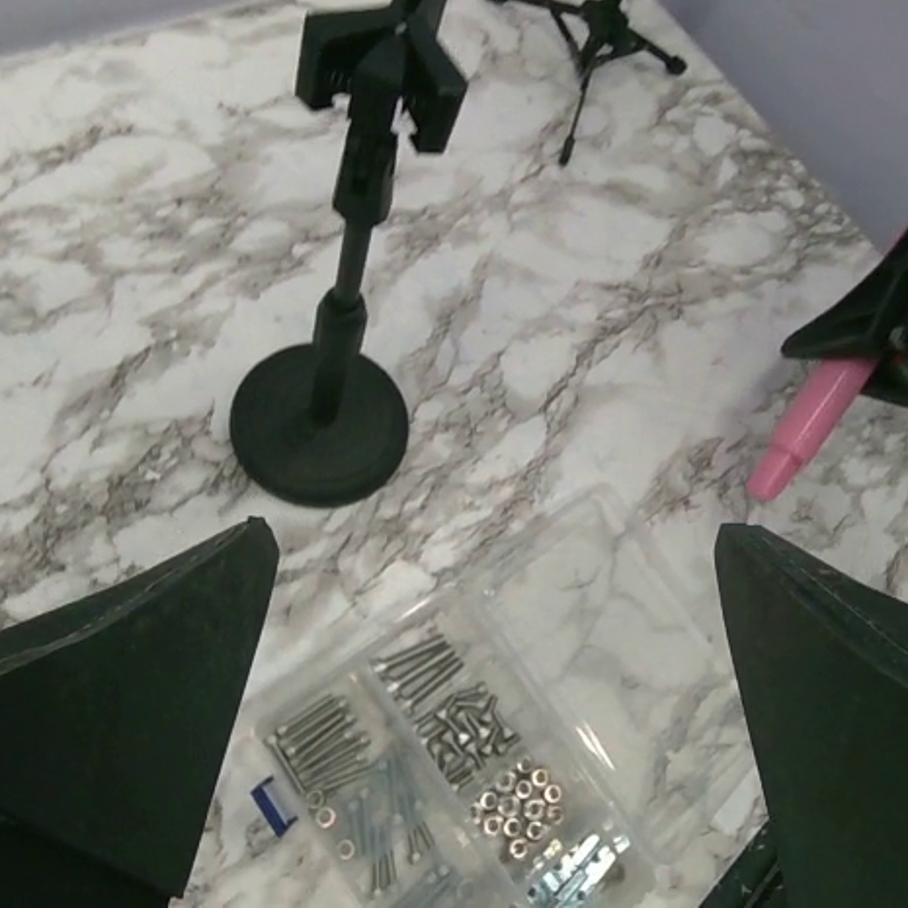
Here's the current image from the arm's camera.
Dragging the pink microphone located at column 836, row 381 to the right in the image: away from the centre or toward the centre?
away from the centre
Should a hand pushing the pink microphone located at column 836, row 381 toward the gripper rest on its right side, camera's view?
yes
